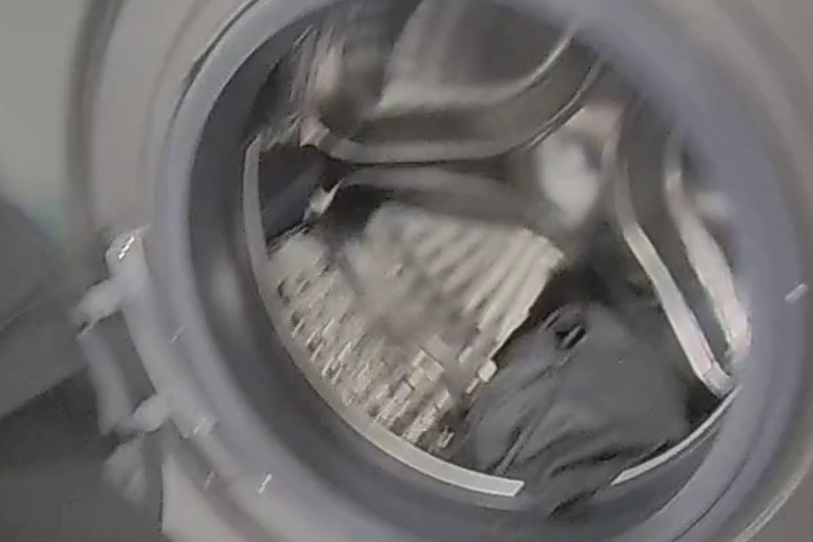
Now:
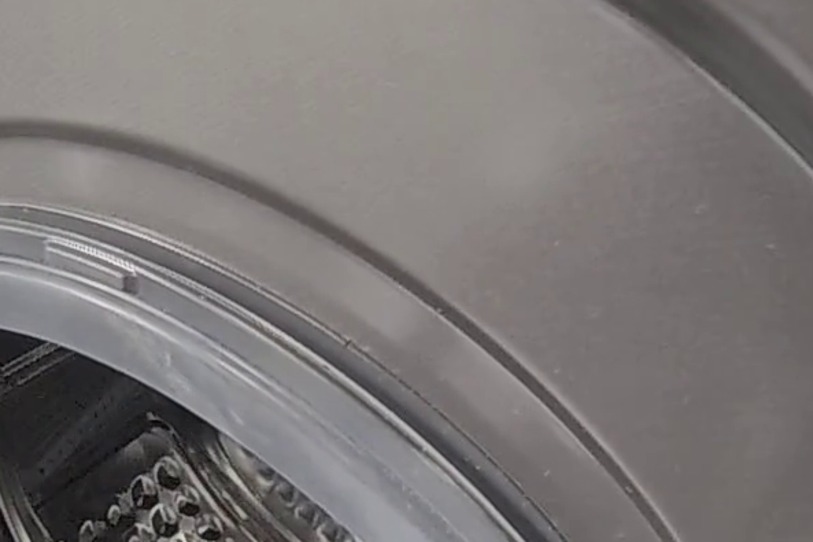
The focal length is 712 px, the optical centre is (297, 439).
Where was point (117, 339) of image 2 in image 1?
out of view
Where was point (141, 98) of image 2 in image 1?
out of view
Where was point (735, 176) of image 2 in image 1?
out of view
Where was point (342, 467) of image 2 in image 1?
[642, 39]
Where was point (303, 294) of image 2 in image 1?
out of view
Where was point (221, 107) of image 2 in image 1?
out of view
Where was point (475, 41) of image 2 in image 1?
out of view
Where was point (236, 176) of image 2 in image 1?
out of view
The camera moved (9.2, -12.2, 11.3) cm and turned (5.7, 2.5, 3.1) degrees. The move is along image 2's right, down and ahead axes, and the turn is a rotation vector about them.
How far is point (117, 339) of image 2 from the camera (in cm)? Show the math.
Same point in image 1: out of view, so can't triangulate
Depth by eye ≈ 12.2 cm
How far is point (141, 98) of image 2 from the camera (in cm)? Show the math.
Same point in image 1: out of view, so can't triangulate
Depth by eye ≈ 9.9 cm
